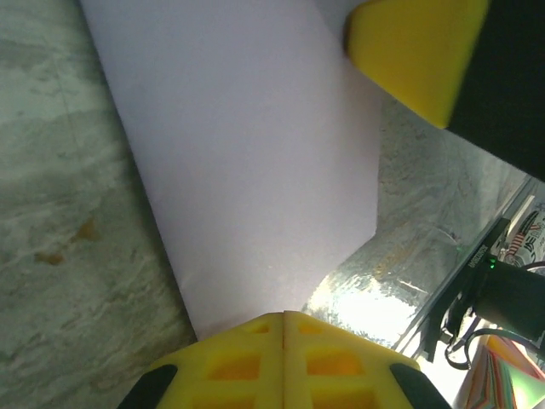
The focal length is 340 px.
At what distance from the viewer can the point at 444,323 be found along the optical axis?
296mm

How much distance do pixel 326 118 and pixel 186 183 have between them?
0.174 feet

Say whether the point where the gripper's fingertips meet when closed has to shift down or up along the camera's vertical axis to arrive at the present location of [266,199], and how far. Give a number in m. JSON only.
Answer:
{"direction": "up", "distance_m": 0.037}

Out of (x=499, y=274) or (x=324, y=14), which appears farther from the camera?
(x=499, y=274)

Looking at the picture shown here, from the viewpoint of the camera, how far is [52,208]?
0.060 m

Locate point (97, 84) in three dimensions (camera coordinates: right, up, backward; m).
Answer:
(-0.032, 0.022, -0.060)

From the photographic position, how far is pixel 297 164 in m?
0.105

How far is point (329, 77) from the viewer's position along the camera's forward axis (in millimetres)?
104

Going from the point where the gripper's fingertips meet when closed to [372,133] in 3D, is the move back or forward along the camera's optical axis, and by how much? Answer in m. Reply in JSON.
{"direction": "forward", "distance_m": 0.039}

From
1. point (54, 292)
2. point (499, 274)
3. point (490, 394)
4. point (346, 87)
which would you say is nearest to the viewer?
point (54, 292)

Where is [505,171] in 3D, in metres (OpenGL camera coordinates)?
(0.233, 0.034, -0.337)

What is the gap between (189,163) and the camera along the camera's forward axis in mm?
78

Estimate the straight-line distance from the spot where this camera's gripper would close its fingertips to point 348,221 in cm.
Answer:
6.0

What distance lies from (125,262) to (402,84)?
0.272ft

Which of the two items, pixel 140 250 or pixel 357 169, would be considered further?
pixel 357 169

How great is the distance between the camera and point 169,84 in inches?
2.72

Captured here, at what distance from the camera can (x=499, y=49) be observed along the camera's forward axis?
0.244 ft

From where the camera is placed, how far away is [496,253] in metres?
0.391

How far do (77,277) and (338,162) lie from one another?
8.8cm

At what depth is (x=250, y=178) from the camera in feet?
0.305

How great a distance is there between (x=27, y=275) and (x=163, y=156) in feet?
0.111

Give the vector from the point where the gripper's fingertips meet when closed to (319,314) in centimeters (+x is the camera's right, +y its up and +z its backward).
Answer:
(1.7, -1.2, -5.1)

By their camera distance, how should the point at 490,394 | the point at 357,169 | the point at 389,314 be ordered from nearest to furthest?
the point at 357,169 < the point at 389,314 < the point at 490,394

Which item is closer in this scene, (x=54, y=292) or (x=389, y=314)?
(x=54, y=292)

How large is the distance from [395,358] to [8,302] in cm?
7.3

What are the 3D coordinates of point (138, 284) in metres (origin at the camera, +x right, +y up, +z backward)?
(-0.032, -0.018, -0.077)
